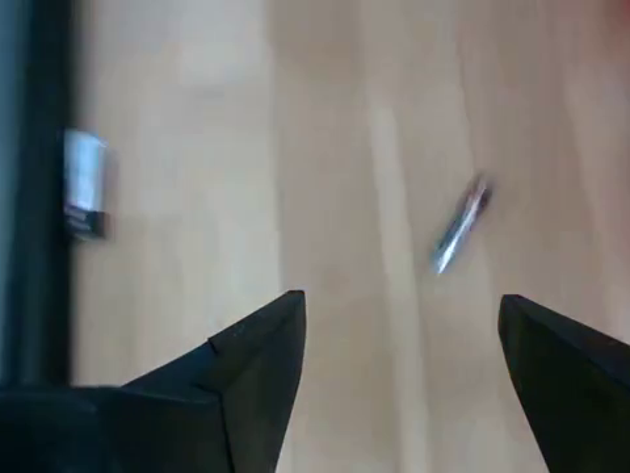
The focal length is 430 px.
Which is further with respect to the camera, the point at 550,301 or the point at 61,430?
the point at 550,301

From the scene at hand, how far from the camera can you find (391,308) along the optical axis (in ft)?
0.620

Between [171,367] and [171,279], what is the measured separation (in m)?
0.144

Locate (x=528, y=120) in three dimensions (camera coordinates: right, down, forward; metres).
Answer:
(0.103, -0.056, 0.197)

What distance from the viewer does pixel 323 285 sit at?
7.73 inches

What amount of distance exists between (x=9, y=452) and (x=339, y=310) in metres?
0.159

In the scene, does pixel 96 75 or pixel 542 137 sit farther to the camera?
pixel 96 75

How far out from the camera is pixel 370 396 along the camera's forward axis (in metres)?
0.183

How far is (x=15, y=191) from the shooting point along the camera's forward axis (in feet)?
0.729

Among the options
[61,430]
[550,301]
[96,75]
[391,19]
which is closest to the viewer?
[61,430]

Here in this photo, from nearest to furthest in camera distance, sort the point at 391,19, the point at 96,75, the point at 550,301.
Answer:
the point at 550,301, the point at 391,19, the point at 96,75

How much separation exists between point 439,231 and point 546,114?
7.9cm

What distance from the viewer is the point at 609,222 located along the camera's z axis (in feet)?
0.592

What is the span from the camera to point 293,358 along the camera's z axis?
9.7cm

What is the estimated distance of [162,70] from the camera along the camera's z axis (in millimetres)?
234

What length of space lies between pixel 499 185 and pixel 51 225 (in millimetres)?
213

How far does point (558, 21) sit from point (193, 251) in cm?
21.5

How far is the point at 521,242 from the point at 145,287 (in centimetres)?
17.8

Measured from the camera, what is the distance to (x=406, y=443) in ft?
0.578

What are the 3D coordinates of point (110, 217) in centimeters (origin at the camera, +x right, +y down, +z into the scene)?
(-10.1, -0.9, 22.0)

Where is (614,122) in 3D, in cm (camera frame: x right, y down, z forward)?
(14.3, -5.4, 18.9)

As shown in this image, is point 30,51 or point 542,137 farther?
point 30,51

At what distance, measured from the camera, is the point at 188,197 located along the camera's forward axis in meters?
0.216
